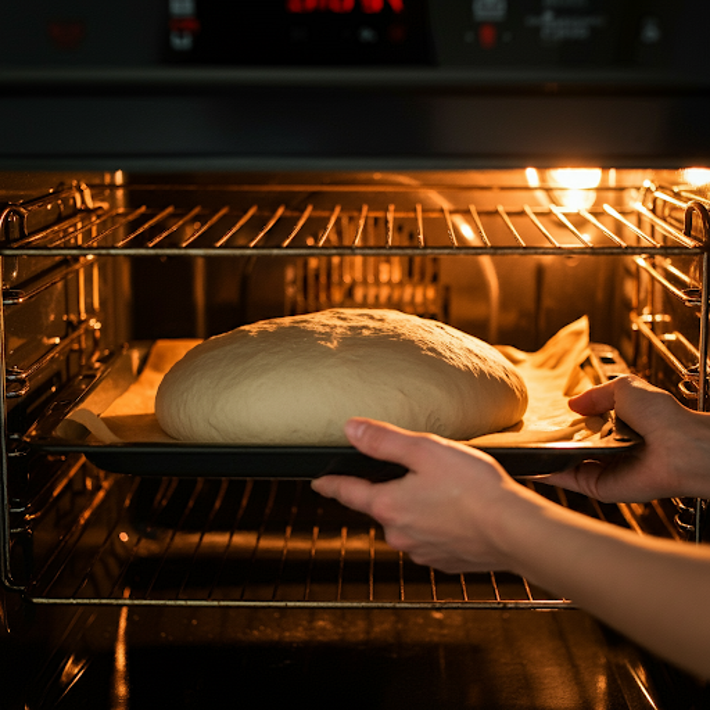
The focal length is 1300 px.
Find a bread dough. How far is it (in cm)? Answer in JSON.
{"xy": [339, 380], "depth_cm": 88.3}
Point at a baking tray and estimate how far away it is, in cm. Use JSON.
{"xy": [287, 456], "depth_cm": 82.3}
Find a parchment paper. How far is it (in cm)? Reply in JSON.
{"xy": [535, 370], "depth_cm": 105.7}
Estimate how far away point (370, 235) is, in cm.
110.1
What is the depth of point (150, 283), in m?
1.100
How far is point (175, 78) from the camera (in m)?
0.699
